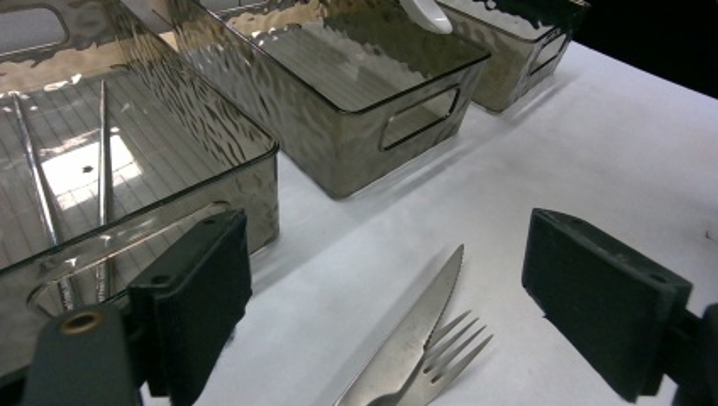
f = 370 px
Given the point at (195, 337) and the point at (414, 41), return the one closer to the camera.
the point at (195, 337)
For the log: distance between the point at (430, 107) and the point at (195, 337)?
roughly 12 inches
Estimate depth: the point at (480, 153).
roughly 13 inches
Which lies at the greater depth: the point at (646, 76) or the point at (624, 281)?
the point at (646, 76)
Under 29 inches from the camera, the point at (430, 107)? Answer yes or no.
yes
Calculate the distance from the point at (414, 41) to the point at (292, 110).
roughly 6 inches
Estimate the true distance between the point at (624, 281) and the point at (480, 153).
roughly 11 inches
Along the viewing direction, how far away is the point at (292, 110)?
roughly 10 inches
